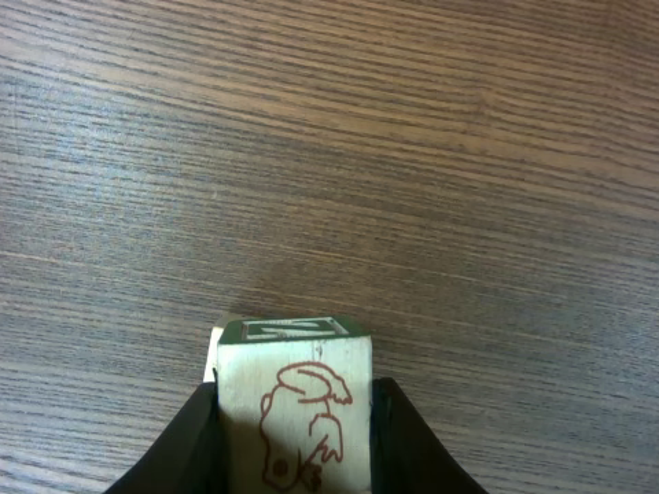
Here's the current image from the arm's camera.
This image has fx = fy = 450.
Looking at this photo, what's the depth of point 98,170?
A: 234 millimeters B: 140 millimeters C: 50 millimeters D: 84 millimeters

B

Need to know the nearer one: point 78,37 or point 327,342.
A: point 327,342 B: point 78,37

A

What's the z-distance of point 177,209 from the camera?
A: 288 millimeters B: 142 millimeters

B

